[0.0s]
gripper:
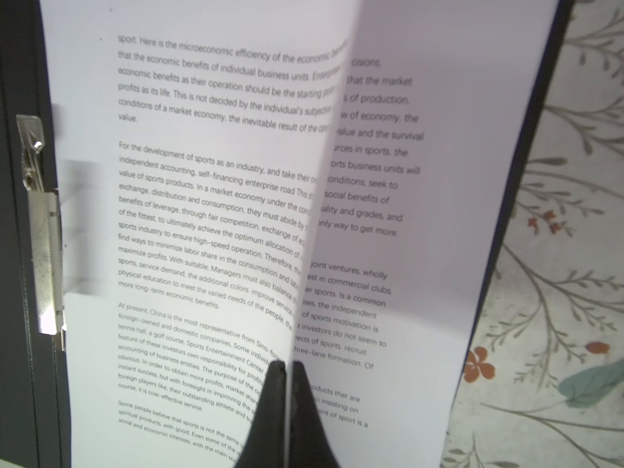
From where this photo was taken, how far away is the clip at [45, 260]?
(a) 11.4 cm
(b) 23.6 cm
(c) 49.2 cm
(a)
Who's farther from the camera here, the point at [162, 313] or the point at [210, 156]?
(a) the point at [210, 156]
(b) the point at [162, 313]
(b)
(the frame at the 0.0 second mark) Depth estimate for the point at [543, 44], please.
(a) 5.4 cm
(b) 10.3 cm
(b)
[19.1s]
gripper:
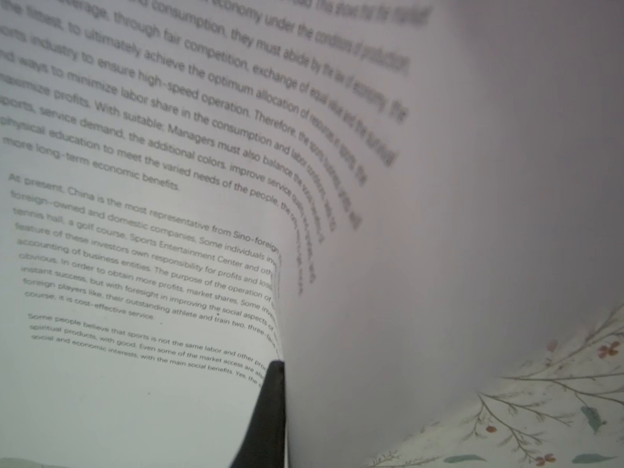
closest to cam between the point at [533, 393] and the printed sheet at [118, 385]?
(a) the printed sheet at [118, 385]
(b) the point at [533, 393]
(a)
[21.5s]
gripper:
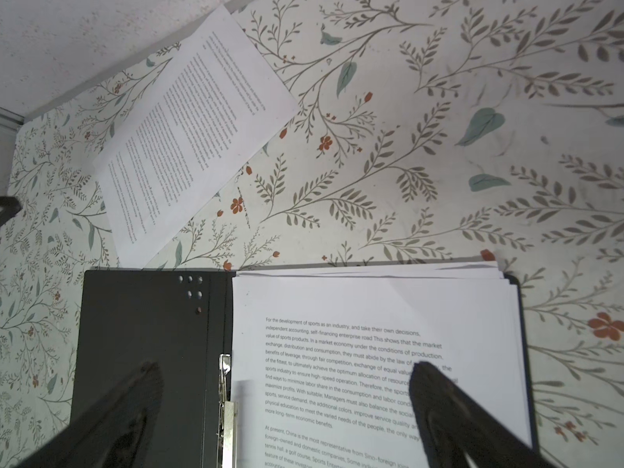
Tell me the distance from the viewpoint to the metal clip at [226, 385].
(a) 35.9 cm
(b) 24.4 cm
(b)
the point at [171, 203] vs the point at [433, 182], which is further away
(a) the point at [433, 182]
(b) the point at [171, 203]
(b)
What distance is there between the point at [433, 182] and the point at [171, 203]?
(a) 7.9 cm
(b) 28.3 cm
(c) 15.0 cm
(b)
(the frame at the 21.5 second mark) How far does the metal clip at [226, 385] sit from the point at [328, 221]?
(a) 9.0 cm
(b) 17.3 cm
(b)
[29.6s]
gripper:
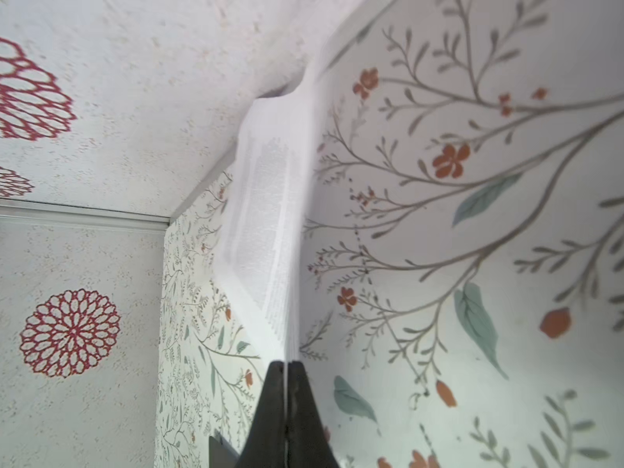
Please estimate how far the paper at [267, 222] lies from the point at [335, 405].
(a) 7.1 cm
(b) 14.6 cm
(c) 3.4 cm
(b)
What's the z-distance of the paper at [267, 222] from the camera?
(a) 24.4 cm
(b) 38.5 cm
(a)
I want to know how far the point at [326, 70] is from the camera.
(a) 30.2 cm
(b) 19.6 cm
(b)
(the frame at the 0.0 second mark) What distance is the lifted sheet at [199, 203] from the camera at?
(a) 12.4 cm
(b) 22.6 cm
(a)
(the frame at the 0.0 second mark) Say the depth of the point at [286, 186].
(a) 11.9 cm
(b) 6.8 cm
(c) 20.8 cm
(a)
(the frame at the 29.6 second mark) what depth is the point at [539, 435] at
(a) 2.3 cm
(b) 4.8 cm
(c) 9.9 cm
(c)
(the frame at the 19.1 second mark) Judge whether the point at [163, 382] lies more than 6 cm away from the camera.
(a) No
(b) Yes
(b)
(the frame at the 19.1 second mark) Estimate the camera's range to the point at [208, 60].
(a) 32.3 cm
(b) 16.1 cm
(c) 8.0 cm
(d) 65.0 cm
(c)
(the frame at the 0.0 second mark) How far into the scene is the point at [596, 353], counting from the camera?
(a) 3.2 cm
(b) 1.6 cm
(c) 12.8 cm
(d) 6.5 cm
(c)
